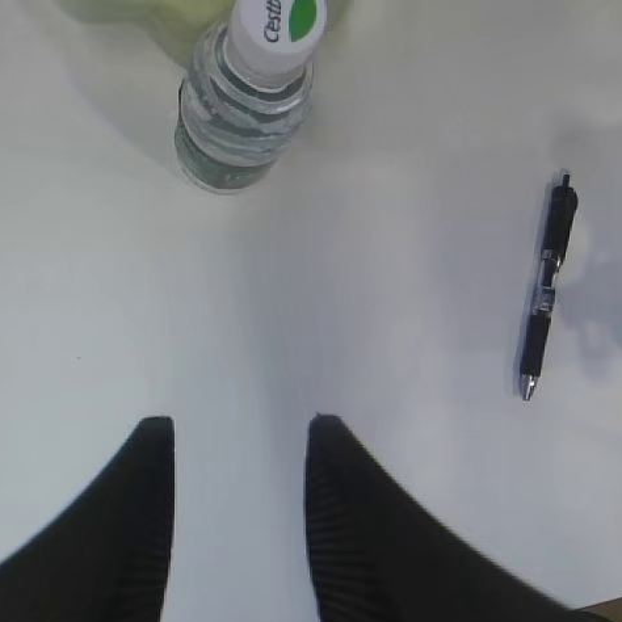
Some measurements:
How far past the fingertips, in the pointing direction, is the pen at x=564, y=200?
31.3 centimeters
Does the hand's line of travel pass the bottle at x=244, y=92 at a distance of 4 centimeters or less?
No
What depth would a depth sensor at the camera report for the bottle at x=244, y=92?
25.8 centimeters
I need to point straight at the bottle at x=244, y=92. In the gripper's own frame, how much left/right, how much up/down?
0.3 centimeters right, 5.8 centimeters up
